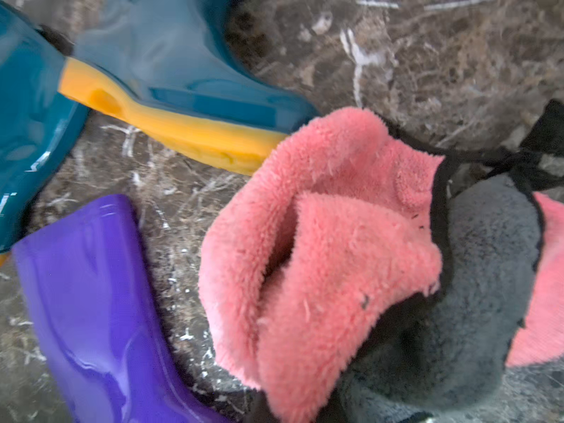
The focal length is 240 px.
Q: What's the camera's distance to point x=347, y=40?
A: ~6.7 in
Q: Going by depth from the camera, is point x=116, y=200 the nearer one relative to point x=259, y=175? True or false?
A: False
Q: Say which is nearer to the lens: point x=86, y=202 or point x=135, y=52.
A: Point x=135, y=52
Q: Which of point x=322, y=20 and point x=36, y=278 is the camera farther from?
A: Point x=36, y=278
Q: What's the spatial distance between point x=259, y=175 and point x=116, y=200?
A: ~8.8 in
